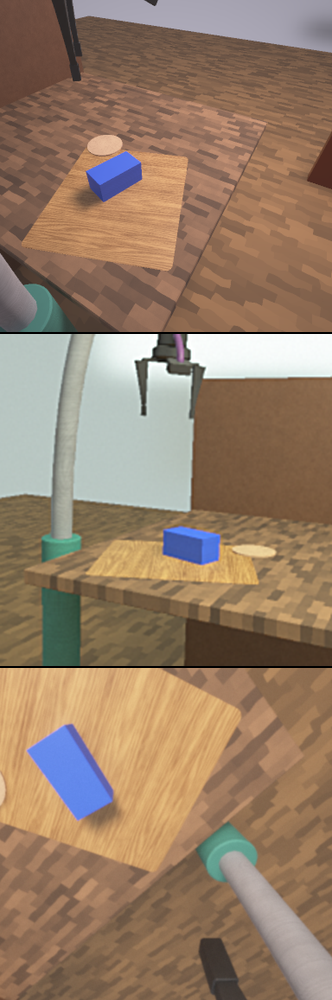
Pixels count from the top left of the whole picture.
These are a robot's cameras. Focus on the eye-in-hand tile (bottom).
> Who is nearer to the camera, the spot at (121, 818) or the block @ (72, 771)?
The block @ (72, 771).
> How far is the spot at (3, 712) located from the block @ (72, 771)? Report lengths in centimetres.
13.1 cm.
> Relative to the camera, is the spot at (134, 870) farther off than the spot at (290, 733)?
No.
